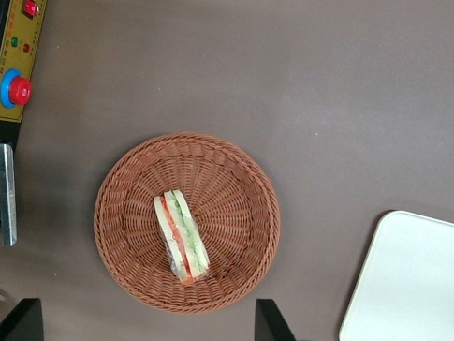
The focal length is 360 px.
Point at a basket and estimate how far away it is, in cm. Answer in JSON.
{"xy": [241, 201], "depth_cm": 59.8}
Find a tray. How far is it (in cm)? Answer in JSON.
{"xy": [419, 296], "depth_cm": 61.1}
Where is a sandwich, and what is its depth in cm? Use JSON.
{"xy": [183, 237], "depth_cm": 54.2}
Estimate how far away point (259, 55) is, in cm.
57.6
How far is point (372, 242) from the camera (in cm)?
60.4
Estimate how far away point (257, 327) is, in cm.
14.1
